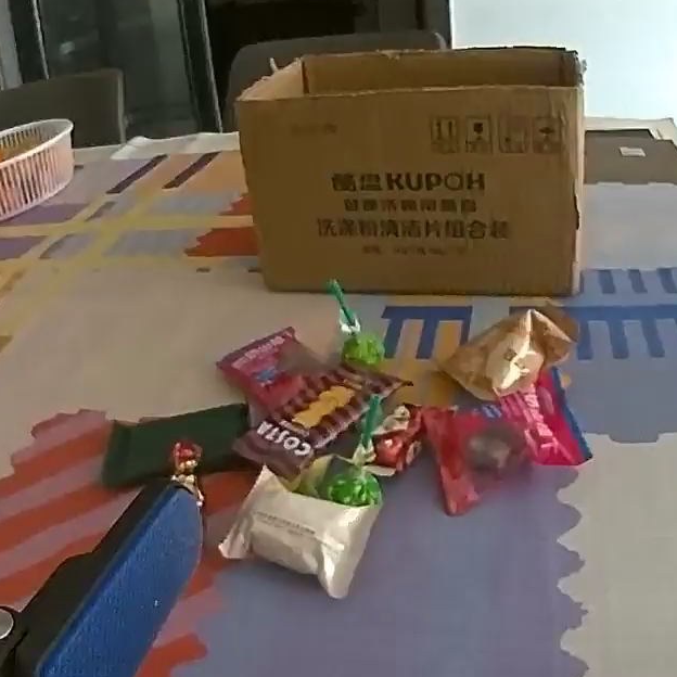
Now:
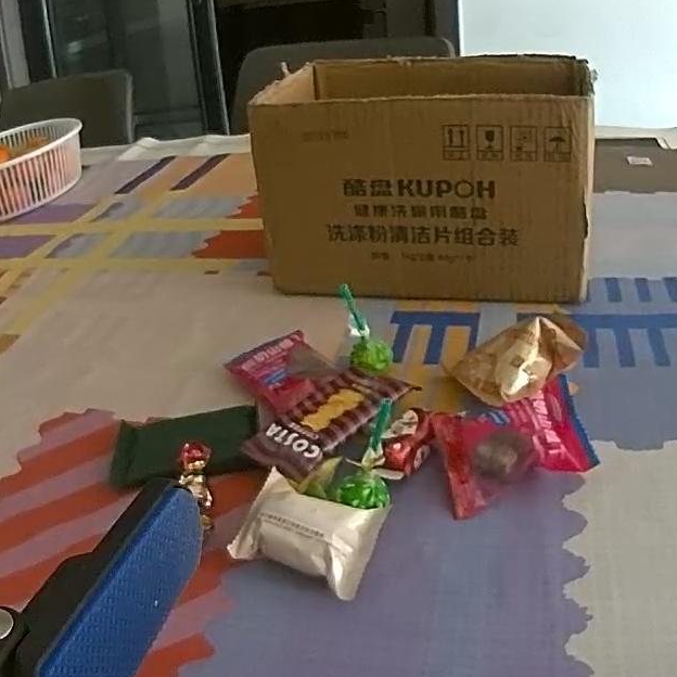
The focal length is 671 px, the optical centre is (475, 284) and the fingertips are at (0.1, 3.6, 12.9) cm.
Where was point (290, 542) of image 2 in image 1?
[281, 541]
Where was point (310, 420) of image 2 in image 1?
[302, 417]
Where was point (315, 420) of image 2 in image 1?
[306, 417]
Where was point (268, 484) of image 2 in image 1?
[259, 482]
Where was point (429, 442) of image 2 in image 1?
[421, 437]
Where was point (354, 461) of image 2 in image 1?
[345, 458]
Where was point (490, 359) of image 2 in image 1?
[482, 353]
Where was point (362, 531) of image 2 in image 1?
[354, 528]
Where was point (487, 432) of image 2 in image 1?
[479, 426]
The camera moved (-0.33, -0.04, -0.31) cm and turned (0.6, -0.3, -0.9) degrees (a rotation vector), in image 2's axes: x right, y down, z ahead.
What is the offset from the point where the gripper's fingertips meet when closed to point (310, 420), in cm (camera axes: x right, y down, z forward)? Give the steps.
Same point in image 1: (302, 417)
Lens distortion: small
Without the rotation = (302, 417) rotated by (-0.6, 0.3, 0.9) degrees = (303, 421)
Parallax in x = 303 - 310 = -7 px, too small to triangulate
Depth by eye ≈ 33.9 cm
Right of the camera ≈ -8.6 cm
Down from the camera ≈ 7.1 cm
Offset = (right, down, depth) - fingertips = (-8.6, 7.1, 33.9) - (0.1, 3.6, 12.9) = (-8.7, 3.5, 21.0) cm
Between the fingers? no
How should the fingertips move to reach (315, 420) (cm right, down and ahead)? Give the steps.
Same point in image 1: (306, 417)
Lens distortion: small
Without the rotation = (306, 417) rotated by (-0.6, 0.3, 0.9) degrees = (307, 421)
Parallax in x = 307 - 315 = -8 px, too small to triangulate
Depth by eye ≈ 33.8 cm
Right of the camera ≈ -8.3 cm
Down from the camera ≈ 7.1 cm
Offset = (right, down, depth) - fingertips = (-8.3, 7.1, 33.8) - (0.1, 3.6, 12.9) = (-8.4, 3.5, 20.9) cm
Between the fingers? no
